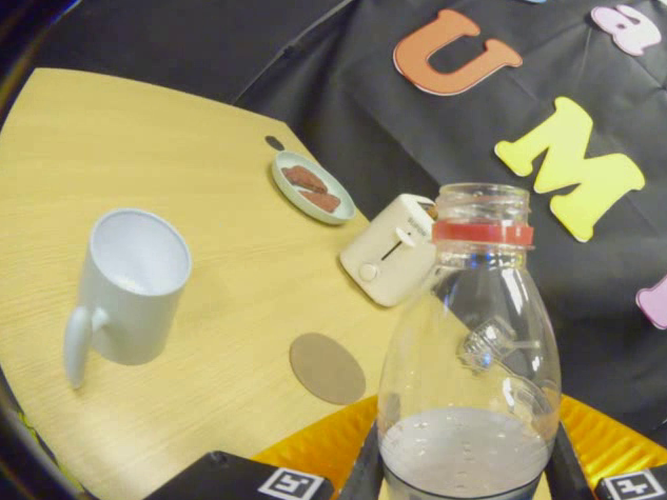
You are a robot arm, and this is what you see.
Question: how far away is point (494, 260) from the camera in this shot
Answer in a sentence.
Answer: In camera coordinates, point (494, 260) has a depth of 9.0 cm.

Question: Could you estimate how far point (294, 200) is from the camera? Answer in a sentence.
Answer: Point (294, 200) has a depth from the camera of 60.4 cm.

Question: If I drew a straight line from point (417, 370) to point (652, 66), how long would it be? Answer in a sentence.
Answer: The distance separating point (417, 370) and point (652, 66) is roughly 115.5 cm.

